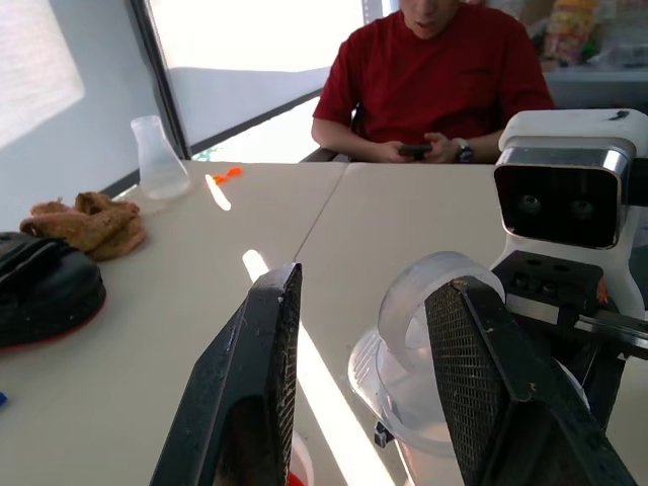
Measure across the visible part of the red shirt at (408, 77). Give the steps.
Actual size ≈ 54.4 cm
Opposite edges: (323, 89), (538, 61)
Size in pixels = √((538 - 323)² + (89 - 61)²) = 217 px
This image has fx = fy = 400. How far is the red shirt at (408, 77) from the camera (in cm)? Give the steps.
Distance from the camera = focal length · actual size / size in pixels = 400 · 54.4 / 217 = 100.3 cm
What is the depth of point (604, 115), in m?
0.140
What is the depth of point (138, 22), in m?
0.954
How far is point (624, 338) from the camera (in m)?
0.137
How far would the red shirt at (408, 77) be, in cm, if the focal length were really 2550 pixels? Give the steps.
Distance from the camera = focal length · actual size / size in pixels = 2550 · 54.4 / 217 = 639.3 cm
